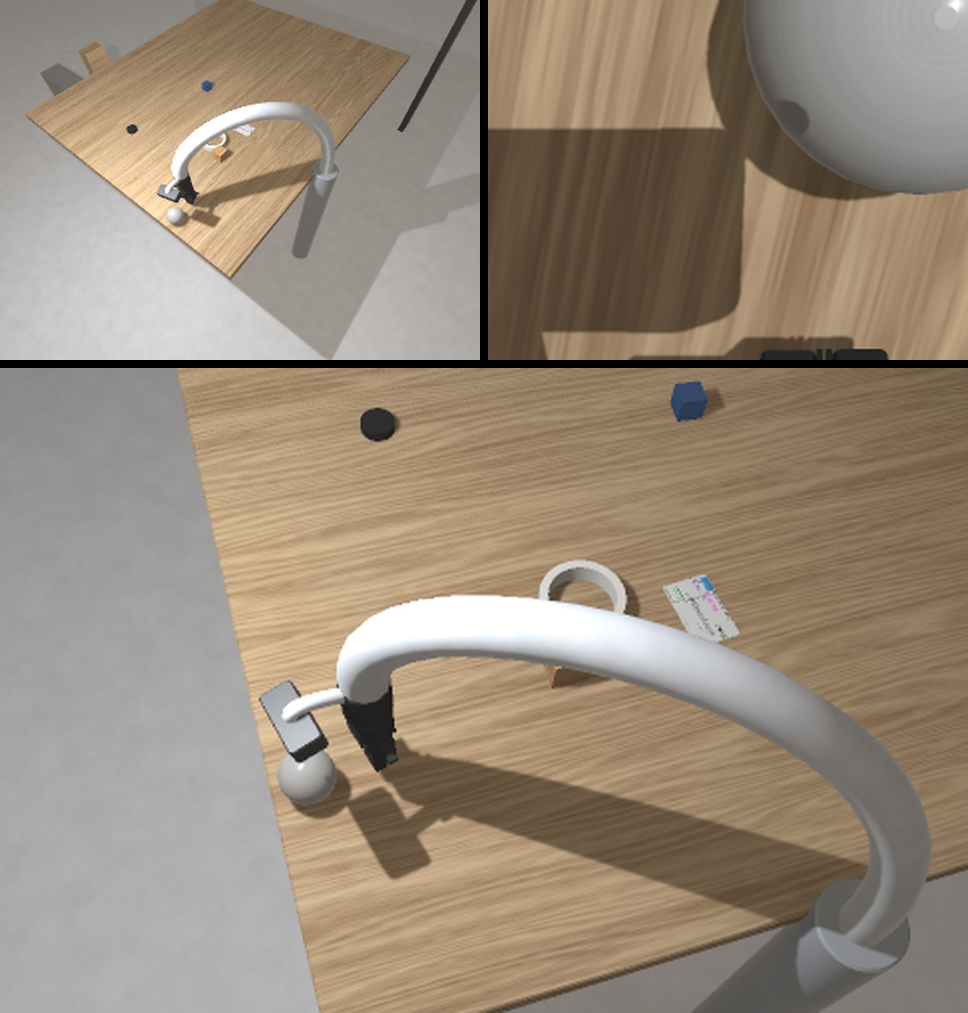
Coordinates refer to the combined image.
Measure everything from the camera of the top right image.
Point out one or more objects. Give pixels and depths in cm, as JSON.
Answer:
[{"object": "ball", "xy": [926, 9], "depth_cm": 9.3}]

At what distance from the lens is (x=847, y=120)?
104 mm

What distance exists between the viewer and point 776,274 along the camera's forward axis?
0.162 m

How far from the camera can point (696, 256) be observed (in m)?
0.164

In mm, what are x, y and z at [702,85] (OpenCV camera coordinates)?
(-5, -19, 156)

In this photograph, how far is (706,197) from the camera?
161 millimetres

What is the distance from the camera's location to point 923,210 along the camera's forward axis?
15.5cm

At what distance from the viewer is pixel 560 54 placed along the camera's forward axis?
0.159 metres

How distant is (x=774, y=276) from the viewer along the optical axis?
0.162m

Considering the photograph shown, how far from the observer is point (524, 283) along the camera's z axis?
170 mm
